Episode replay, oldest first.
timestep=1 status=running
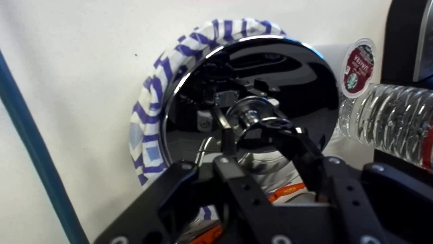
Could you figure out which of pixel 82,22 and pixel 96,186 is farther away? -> Pixel 96,186.
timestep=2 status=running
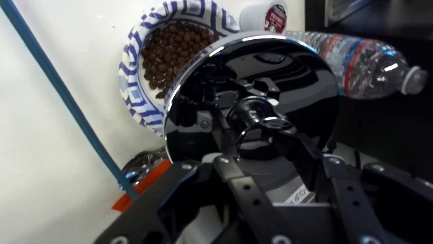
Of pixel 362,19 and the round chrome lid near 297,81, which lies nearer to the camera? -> The round chrome lid near 297,81.
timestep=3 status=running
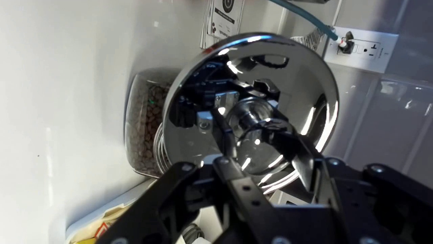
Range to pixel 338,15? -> 47.7 cm.
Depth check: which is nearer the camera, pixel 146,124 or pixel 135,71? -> Pixel 146,124.
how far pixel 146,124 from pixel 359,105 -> 41.8 cm.
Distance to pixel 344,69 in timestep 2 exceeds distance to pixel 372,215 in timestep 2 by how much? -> 19.8 cm.
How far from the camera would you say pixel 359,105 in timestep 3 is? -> 49.6 cm.
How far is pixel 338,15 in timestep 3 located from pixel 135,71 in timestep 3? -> 39.3 cm.
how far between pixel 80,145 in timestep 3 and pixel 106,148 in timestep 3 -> 4.1 cm.
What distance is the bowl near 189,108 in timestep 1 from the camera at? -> 14.8 cm.
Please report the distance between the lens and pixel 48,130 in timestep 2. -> 23.9 cm.
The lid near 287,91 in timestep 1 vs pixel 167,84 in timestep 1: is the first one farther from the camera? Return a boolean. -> True
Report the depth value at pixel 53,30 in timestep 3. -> 25.8 cm.
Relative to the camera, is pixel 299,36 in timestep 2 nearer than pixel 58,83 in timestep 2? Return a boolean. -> False
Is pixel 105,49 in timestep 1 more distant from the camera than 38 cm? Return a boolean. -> False
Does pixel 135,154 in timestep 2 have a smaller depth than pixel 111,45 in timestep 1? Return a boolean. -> False
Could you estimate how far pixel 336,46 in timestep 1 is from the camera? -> 22.1 cm.
